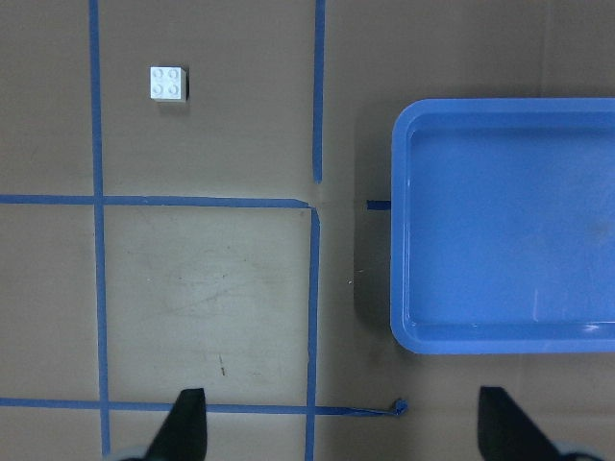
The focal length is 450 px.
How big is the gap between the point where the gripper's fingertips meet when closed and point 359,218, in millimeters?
345

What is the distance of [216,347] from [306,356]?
0.339ft

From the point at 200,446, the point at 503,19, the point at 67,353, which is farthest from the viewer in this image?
the point at 67,353

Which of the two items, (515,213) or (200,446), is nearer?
(200,446)

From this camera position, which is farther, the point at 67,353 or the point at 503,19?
the point at 67,353

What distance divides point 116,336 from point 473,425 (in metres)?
0.426

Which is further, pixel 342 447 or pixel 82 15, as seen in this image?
pixel 342 447

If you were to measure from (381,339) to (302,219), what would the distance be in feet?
0.539

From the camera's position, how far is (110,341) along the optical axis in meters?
0.512

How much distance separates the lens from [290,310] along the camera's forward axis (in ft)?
1.662

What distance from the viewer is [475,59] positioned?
18.74 inches

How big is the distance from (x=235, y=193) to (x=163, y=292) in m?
0.140

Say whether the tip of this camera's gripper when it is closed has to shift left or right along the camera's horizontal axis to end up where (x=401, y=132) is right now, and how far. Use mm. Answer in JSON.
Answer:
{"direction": "right", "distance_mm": 80}

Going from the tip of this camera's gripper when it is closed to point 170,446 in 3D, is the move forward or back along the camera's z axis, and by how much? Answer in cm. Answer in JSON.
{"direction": "back", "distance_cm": 4.9}

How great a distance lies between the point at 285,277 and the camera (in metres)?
0.503

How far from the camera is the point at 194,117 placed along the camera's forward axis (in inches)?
19.13

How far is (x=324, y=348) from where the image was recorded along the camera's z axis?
0.511 metres

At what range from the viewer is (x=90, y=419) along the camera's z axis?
0.522 m

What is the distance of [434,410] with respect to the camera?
51.8 centimetres

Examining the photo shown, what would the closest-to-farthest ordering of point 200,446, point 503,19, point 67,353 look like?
point 200,446 → point 503,19 → point 67,353

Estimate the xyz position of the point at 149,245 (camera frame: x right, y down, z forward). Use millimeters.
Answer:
(-180, 15, 500)

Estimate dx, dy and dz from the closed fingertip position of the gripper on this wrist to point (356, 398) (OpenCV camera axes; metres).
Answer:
(0.042, 0.135, 0.357)

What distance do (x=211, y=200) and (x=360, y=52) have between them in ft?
0.745

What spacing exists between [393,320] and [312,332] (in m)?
0.095

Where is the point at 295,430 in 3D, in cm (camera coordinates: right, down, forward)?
(-1.7, 23.3, 52.2)

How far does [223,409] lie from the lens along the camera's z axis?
1.707ft

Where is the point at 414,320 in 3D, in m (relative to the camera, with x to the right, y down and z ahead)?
(0.119, 0.100, 0.505)
